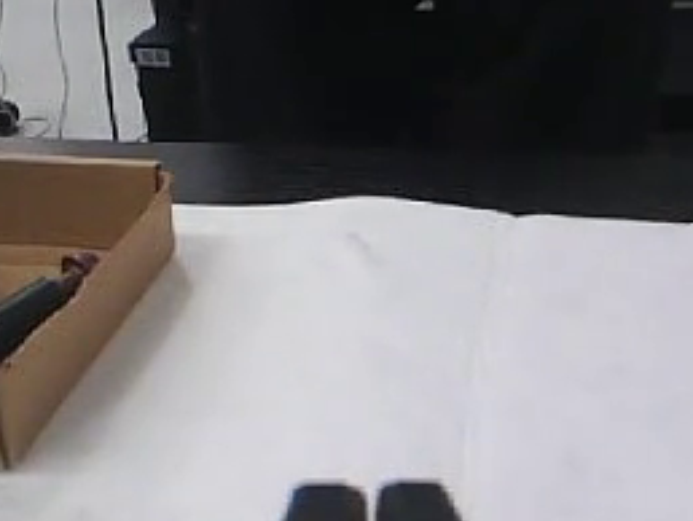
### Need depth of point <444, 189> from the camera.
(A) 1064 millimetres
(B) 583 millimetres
(B) 583 millimetres

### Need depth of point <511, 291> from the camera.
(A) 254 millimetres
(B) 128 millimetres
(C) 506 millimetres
(C) 506 millimetres

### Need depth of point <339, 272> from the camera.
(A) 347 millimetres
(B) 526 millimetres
(B) 526 millimetres

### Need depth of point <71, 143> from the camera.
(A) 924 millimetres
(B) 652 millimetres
(B) 652 millimetres

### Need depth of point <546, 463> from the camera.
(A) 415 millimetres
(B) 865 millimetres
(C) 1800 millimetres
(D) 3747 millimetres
(A) 415 millimetres

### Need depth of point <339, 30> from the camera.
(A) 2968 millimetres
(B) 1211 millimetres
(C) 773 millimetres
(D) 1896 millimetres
(C) 773 millimetres

